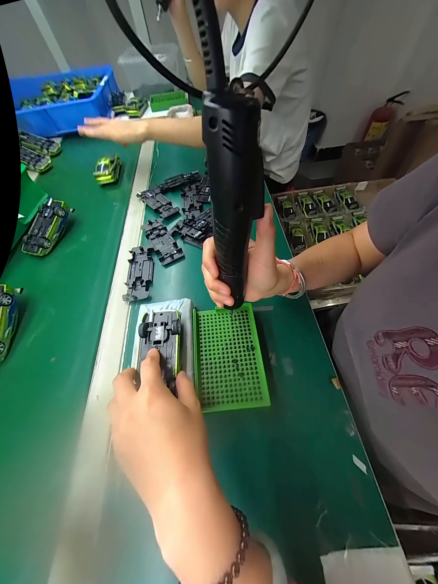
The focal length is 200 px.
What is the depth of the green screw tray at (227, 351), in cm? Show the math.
Opposite edges: (245, 303), (245, 408)
Real size ≈ 14.9 cm
Size in pixels = 408 - 303 = 105 px
Distance = focal length * real size / size in pixels = 200 * 14.9 / 105 = 28.4 cm
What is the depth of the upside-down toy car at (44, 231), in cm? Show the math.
Opposite edges: (61, 201), (33, 256)
Real size ≈ 13.9 cm
Size in pixels = sqrt((61 - 33)^2 + (256 - 201)^2) = 62 px
Distance = focal length * real size / size in pixels = 200 * 13.9 / 62 = 44.8 cm
